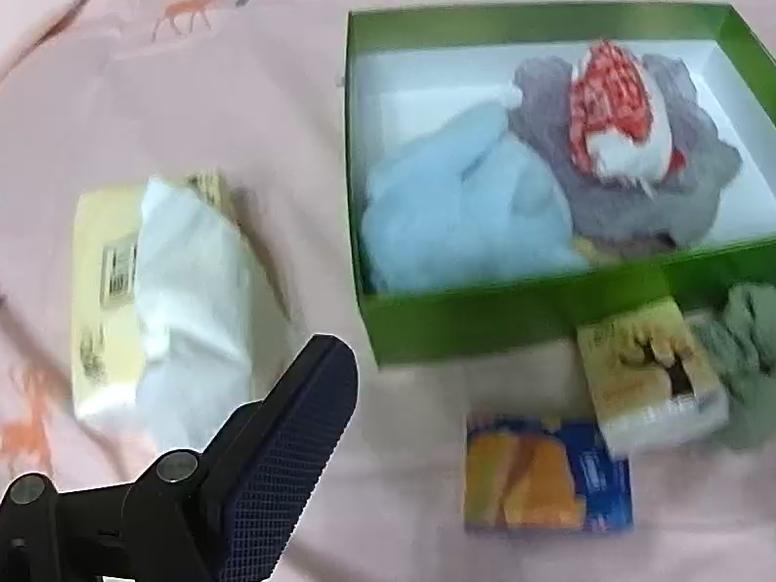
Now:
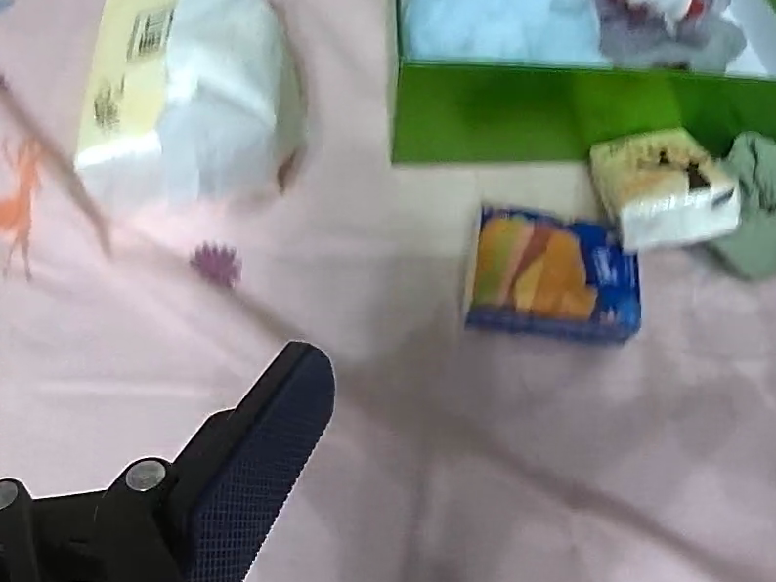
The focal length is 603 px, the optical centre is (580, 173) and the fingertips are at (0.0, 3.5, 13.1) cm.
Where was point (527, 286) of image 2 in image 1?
[517, 503]
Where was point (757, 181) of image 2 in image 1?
[755, 339]
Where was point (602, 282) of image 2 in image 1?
[591, 490]
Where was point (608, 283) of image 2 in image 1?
[597, 490]
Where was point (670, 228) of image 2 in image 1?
[655, 434]
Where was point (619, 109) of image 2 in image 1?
[601, 295]
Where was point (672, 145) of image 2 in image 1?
[658, 329]
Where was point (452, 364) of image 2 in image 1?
[451, 570]
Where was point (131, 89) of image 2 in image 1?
[110, 339]
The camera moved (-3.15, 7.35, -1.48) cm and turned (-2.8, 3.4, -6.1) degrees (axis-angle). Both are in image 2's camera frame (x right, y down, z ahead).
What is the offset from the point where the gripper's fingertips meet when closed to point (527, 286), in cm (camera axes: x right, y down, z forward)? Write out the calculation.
Match in image 1: (517, 503)
Lens distortion: too large to triangulate
Estimated depth ≈ 23.5 cm
Right of the camera = (x - centre x) * depth / focal length = (527 - 580) * 23.5 / 603 = -2.1 cm
Down from the camera = (y - centre y) * depth / focal length = (286 - 173) * 23.5 / 603 = 4.4 cm
Offset = (right, down, depth) - fingertips = (-2.1, 4.4, 23.5) - (0.0, 3.5, 13.1) = (-2.1, 0.9, 10.4) cm
Between the fingers? no
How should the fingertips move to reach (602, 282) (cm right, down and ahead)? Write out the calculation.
Match in image 1: (591, 490)
Lens distortion: too large to triangulate
Estimated depth ≈ 24.5 cm
Right of the camera = (x - centre x) * depth / focal length = (602 - 580) * 24.5 / 603 = 0.9 cm
Down from the camera = (y - centre y) * depth / focal length = (282 - 173) * 24.5 / 603 = 4.4 cm
Offset = (right, down, depth) - fingertips = (0.9, 4.4, 24.5) - (0.0, 3.5, 13.1) = (0.9, 0.9, 11.4) cm
Between the fingers? no
